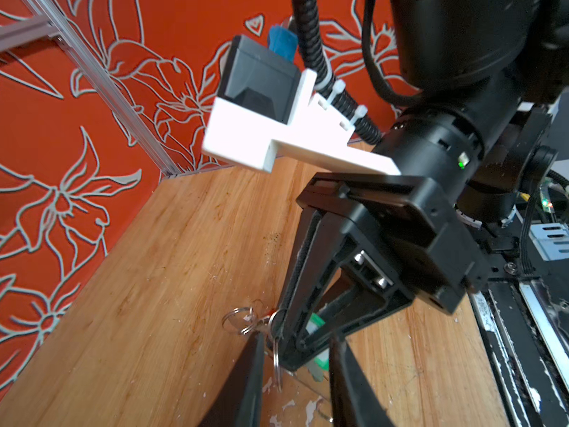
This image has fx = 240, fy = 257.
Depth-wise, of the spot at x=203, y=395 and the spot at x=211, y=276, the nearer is the spot at x=203, y=395.
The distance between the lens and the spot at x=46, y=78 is 54.2 cm.
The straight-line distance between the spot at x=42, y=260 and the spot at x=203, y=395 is 46.0 cm.
